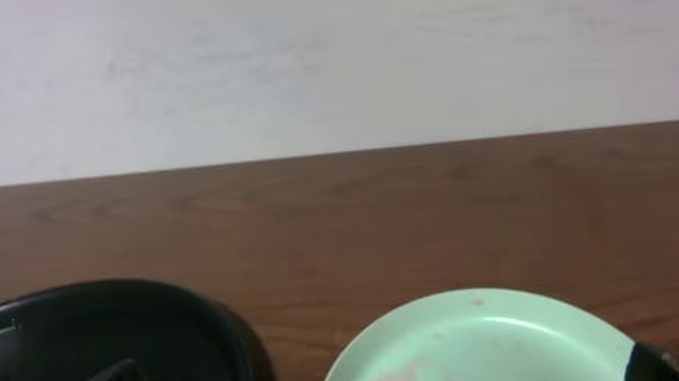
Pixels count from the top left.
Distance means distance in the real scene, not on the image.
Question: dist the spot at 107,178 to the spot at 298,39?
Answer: 355 mm

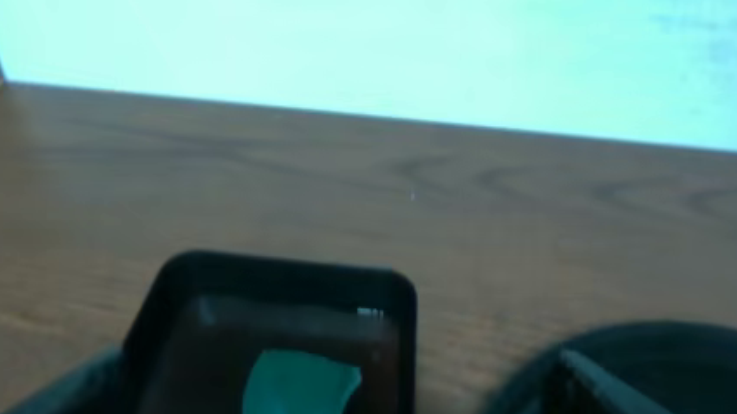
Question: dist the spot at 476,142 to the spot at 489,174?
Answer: 57 mm

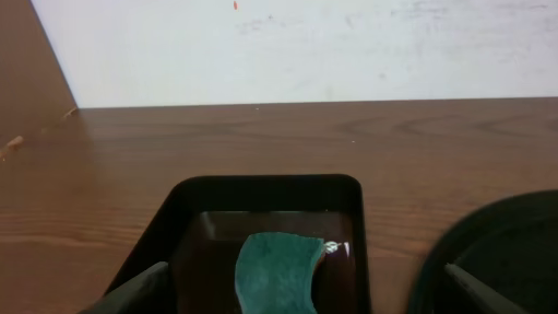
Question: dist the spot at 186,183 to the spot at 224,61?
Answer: 294 mm

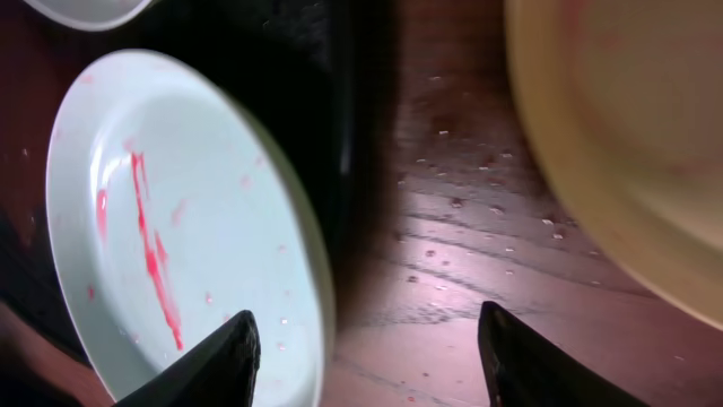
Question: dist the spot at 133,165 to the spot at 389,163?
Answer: 131 mm

